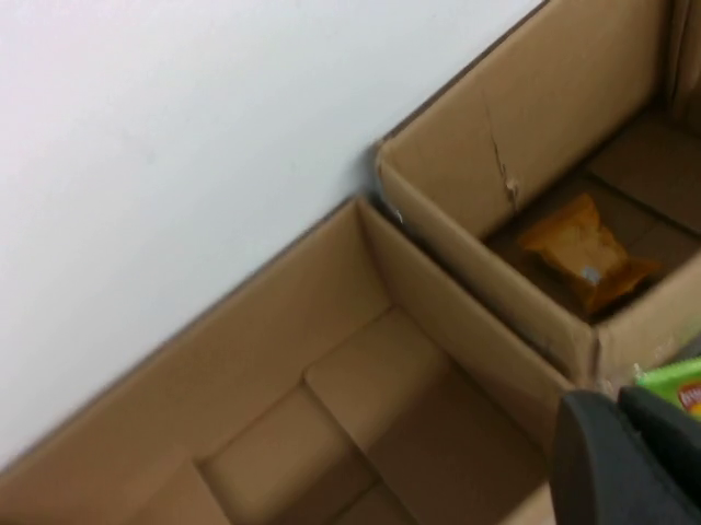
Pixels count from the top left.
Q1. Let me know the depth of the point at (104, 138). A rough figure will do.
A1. Estimated at 29 cm.

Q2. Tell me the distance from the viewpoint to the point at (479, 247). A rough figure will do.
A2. 35 cm from the camera.

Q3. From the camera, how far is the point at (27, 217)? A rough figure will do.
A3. Close to 30 cm.

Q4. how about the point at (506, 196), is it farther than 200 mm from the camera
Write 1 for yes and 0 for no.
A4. 1

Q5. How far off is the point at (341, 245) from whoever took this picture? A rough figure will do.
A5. Its depth is about 43 cm.

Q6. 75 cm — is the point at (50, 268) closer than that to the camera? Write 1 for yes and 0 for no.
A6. 1

